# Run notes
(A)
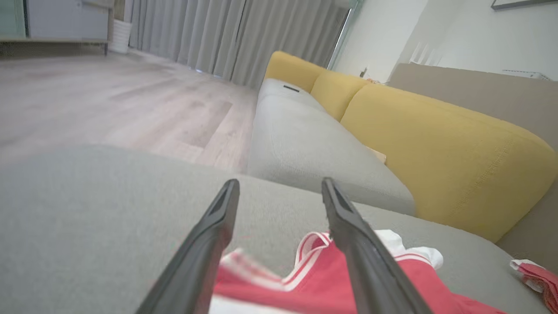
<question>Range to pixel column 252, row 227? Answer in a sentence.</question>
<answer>The camera depth at pixel column 252, row 227 is 0.9 feet.</answer>
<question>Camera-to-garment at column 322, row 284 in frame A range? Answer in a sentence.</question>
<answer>The distance from the camera to the garment at column 322, row 284 in frame A comes out to 0.7 feet.</answer>
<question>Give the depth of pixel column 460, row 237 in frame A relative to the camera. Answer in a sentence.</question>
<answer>The depth of pixel column 460, row 237 in frame A is 1.6 feet.</answer>
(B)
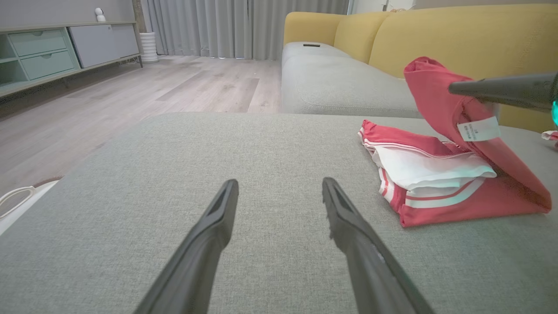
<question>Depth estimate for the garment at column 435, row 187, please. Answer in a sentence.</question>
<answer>The photo places the garment at column 435, row 187 at a depth of 0.8 feet.</answer>
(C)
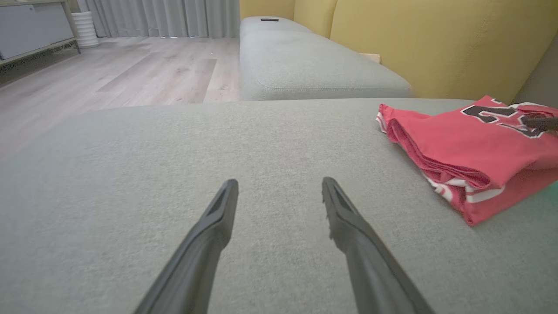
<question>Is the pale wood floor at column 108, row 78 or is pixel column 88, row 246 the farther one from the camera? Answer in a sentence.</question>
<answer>Depth comparison of the pale wood floor at column 108, row 78 and pixel column 88, row 246: the farther is the pale wood floor at column 108, row 78.</answer>
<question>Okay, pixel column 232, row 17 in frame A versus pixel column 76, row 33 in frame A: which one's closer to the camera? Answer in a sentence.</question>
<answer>For pixel column 232, row 17 in frame A versus pixel column 76, row 33 in frame A, closer to the camera is pixel column 76, row 33 in frame A.</answer>
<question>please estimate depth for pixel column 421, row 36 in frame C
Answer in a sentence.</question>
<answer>The range from the camera to pixel column 421, row 36 in frame C is 2.4 feet.</answer>
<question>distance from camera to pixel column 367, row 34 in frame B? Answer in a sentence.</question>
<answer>In camera coordinates, pixel column 367, row 34 in frame B has a depth of 5.2 feet.</answer>
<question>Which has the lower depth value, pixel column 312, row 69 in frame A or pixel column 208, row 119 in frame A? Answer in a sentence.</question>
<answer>For pixel column 312, row 69 in frame A versus pixel column 208, row 119 in frame A, closer to the camera is pixel column 208, row 119 in frame A.</answer>
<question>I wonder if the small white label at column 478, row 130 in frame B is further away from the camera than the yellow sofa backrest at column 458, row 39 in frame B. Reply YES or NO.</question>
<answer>NO</answer>
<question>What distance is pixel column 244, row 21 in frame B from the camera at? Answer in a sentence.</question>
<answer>The camera depth at pixel column 244, row 21 in frame B is 10.8 feet.</answer>
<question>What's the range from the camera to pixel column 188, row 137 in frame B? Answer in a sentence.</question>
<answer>Pixel column 188, row 137 in frame B lies at roughly 1.2 feet from the camera.</answer>
